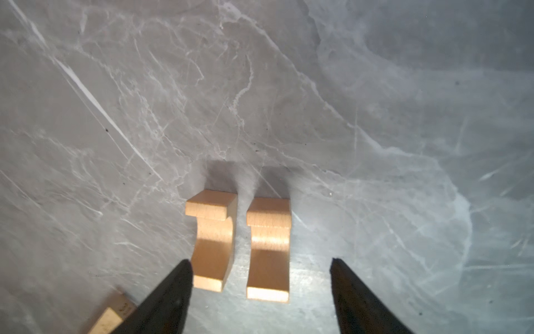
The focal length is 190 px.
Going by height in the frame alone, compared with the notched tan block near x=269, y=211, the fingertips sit lower.
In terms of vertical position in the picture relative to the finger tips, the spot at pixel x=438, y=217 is further up.
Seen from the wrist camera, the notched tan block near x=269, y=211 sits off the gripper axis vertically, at 0.006 meters up.
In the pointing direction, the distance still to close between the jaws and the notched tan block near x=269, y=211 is 0.034 meters.
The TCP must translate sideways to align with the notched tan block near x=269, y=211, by 0.007 meters right.
